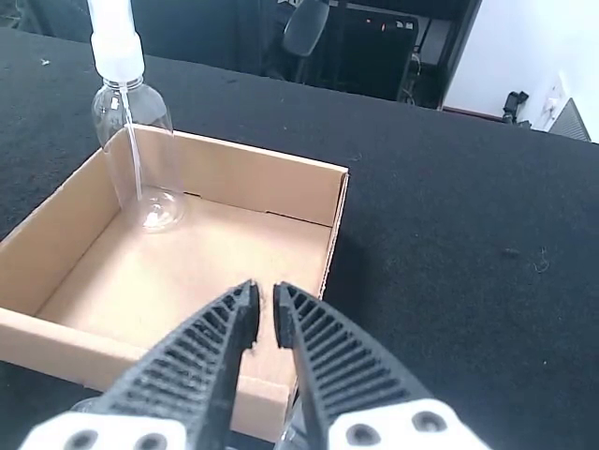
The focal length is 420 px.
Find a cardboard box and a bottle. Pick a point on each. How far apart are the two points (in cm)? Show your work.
Cardboard box: pixel (94, 288), depth ≈ 25.1 cm
Bottle: pixel (144, 172), depth ≈ 26.0 cm
Difference in the image plane ≈ 7.3 cm
Depth difference = 26.0 − 25.1 = 0.9 cm
Distance = √(difference in the image plane² + depth difference²) = √(7.3² + 0.9²) = 7.4 cm
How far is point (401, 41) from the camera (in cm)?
123.8
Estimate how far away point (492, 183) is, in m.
0.335
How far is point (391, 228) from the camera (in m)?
0.295
